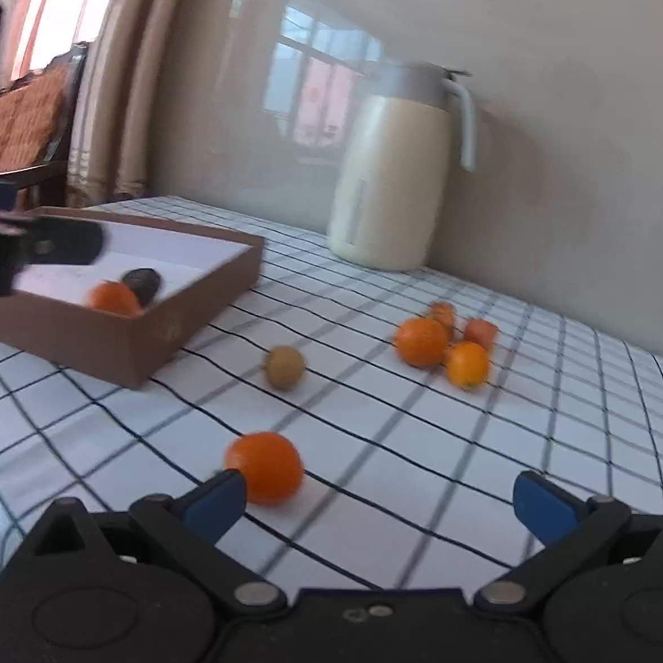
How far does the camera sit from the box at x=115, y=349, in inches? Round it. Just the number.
8
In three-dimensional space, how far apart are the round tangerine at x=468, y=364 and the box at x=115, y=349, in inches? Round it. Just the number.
9
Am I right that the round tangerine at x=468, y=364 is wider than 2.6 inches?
no
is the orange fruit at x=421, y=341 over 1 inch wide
yes
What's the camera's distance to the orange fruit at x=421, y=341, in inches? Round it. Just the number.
12
